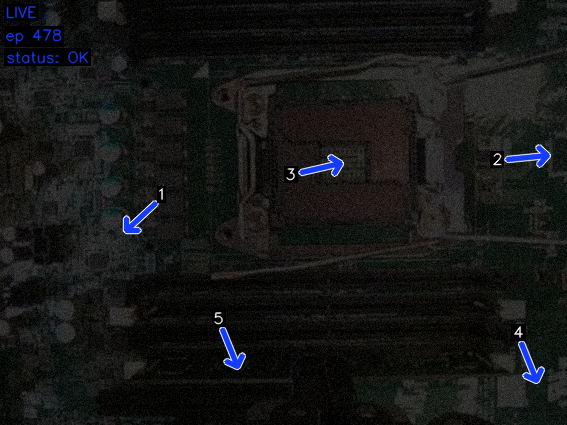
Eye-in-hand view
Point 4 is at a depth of 21.0 centimeters.
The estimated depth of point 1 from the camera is 21.1 centimeters.
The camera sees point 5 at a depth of 20.5 centimeters.
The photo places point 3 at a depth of 20.8 centimeters.
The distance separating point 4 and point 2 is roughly 9.2 centimeters.
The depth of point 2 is 20.9 centimeters.
